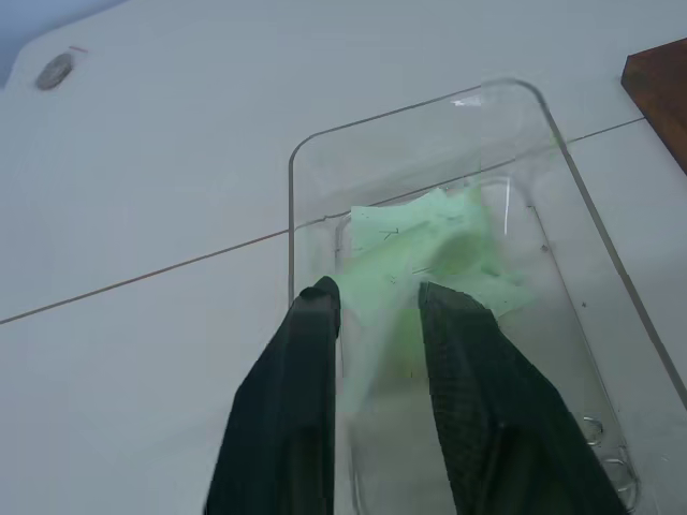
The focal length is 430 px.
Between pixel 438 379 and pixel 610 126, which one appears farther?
pixel 610 126

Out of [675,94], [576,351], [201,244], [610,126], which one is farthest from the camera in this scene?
[201,244]

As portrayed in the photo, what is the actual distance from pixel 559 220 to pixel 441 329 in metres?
0.172

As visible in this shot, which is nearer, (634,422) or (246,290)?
(634,422)

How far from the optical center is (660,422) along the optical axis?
16.4 cm

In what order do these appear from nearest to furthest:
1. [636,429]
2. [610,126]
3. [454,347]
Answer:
1. [454,347]
2. [636,429]
3. [610,126]

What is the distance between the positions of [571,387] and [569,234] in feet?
0.253

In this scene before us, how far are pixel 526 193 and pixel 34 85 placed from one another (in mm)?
555

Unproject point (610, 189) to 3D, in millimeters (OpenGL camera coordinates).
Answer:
(139, 38, -217)

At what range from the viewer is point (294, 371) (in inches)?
2.67

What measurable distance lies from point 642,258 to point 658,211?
0.028 metres

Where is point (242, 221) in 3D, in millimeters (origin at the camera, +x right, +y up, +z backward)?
(-67, 26, -279)

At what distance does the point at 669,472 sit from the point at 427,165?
0.190 metres

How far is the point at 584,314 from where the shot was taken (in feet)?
0.629

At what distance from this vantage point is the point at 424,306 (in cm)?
9.1

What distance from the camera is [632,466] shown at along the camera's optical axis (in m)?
0.161

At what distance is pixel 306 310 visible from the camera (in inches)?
3.22

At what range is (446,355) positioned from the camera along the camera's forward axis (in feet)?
0.248

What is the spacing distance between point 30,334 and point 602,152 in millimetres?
386

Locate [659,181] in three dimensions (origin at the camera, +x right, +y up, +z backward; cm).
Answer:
(16.1, 4.1, -21.2)

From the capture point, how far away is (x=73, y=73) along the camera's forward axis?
1.536 feet

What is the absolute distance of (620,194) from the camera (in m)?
0.214

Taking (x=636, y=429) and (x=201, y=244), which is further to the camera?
(x=201, y=244)
